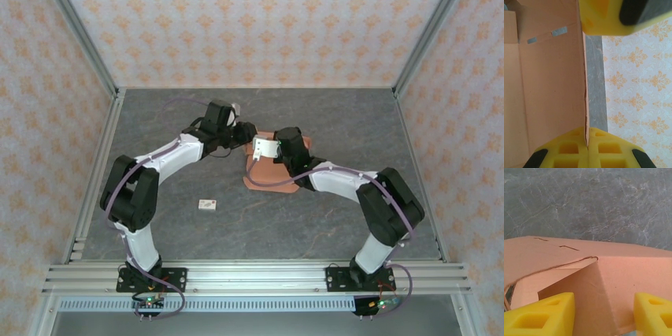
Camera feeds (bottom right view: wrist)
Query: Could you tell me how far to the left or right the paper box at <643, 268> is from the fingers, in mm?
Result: 24 millimeters right
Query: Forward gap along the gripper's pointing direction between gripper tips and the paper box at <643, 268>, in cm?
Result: approx. 2.6 centimeters
